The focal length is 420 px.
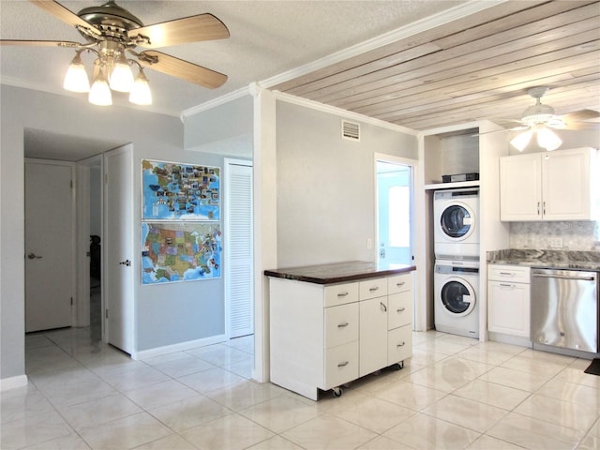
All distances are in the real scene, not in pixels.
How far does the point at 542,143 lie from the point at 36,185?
217 inches

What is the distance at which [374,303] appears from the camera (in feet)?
11.2

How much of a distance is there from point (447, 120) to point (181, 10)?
319cm

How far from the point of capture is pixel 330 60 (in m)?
2.90

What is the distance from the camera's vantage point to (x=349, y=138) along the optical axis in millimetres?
4219

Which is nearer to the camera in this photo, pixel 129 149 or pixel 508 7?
pixel 508 7

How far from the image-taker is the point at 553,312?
13.4 ft

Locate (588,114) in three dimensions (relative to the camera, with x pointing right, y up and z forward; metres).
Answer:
(2.24, 0.86, 3.30)

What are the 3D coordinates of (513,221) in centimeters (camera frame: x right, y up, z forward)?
(246, 4, 490)

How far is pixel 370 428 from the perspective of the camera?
2.62 meters

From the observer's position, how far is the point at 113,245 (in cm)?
446

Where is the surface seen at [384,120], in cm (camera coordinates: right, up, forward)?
(91, 112, 454)

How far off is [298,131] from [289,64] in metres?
0.78

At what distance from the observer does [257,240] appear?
345 centimetres

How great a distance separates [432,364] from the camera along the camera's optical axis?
12.6 feet

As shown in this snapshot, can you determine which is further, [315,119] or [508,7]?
[315,119]

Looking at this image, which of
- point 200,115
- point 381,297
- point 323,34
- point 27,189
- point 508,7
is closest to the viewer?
point 508,7

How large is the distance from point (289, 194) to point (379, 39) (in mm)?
1483

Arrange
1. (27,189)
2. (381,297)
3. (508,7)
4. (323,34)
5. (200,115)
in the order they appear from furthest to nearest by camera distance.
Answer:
(27,189) → (200,115) → (381,297) → (323,34) → (508,7)

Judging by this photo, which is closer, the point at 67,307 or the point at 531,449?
the point at 531,449

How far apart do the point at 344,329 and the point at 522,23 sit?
225 cm

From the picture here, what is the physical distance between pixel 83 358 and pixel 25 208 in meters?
2.14

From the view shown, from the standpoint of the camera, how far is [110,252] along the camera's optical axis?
14.9 feet
